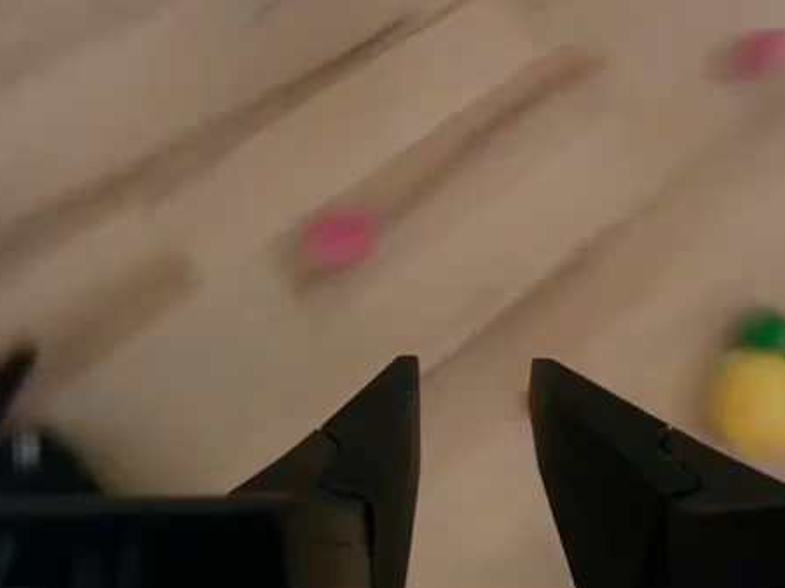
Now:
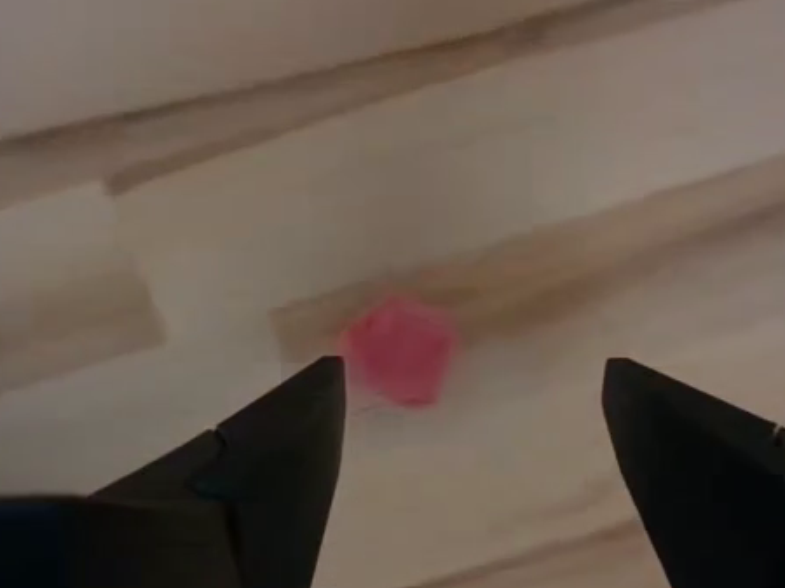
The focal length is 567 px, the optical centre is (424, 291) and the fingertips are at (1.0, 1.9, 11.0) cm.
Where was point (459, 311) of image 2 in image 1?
[369, 197]
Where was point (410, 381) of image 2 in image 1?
[350, 243]
